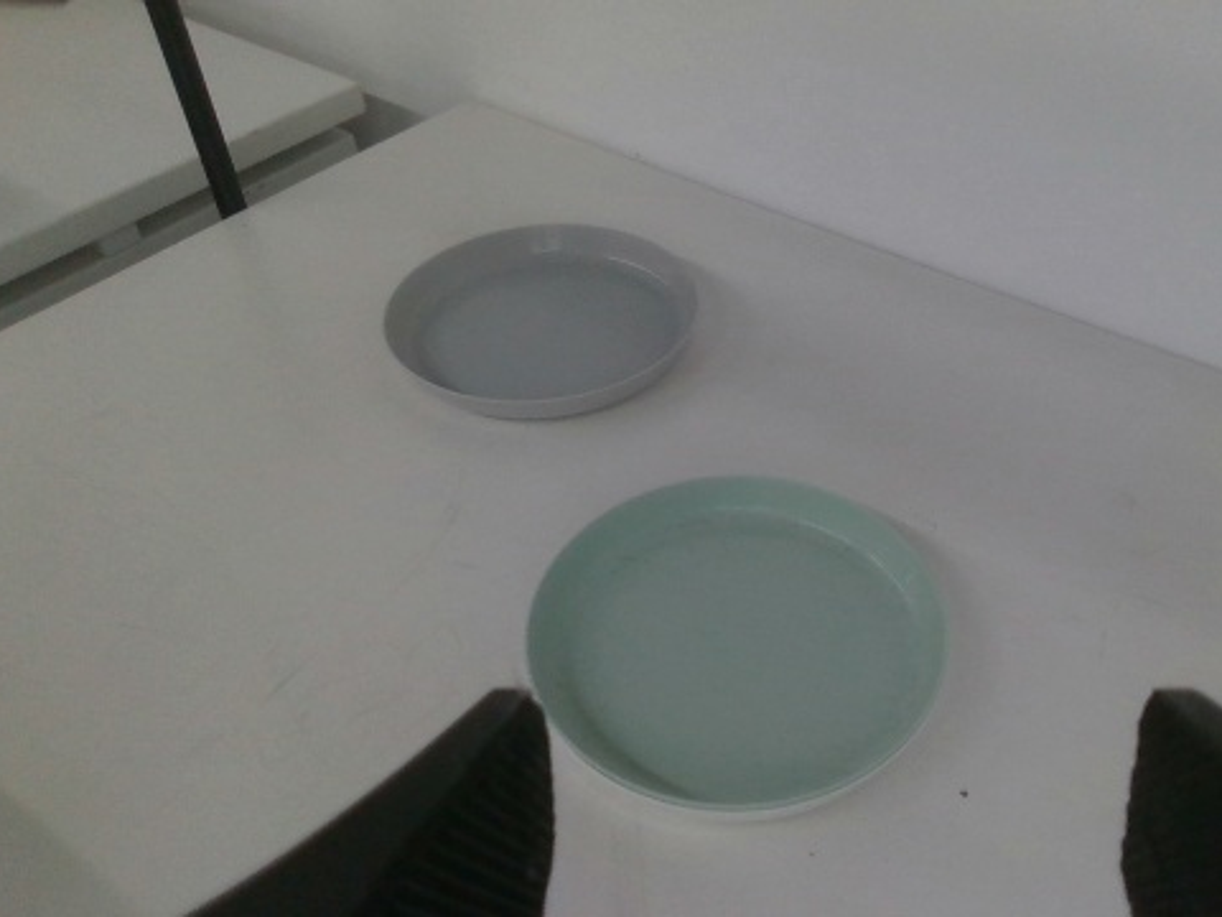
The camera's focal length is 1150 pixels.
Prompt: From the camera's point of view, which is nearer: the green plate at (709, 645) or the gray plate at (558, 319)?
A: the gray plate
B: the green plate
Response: B

